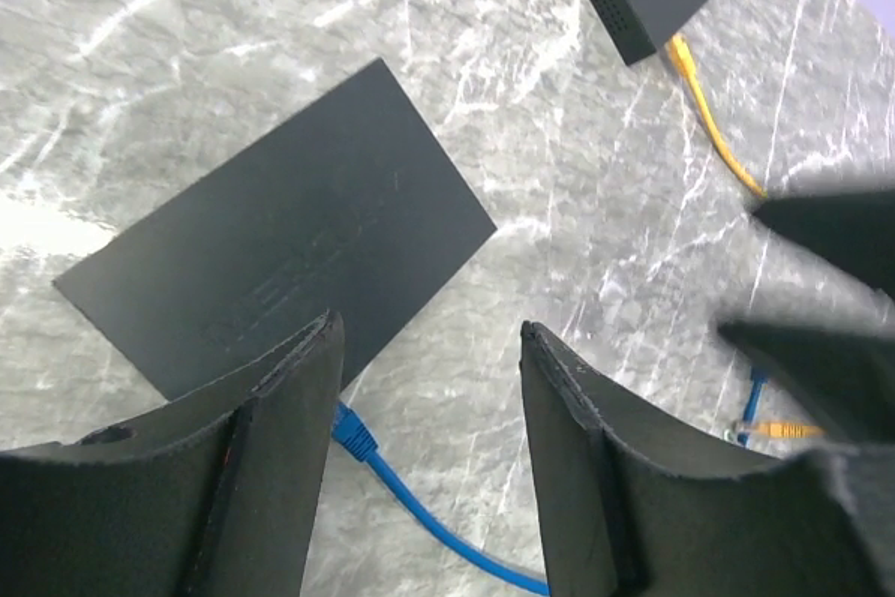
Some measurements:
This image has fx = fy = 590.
Decreasing the gripper's distance from the plug requires a lateral move to the left.
the on-screen vertical direction for getting the switch to the plug is down
To align with the gripper, the switch must be shifted in the image frame to the right.
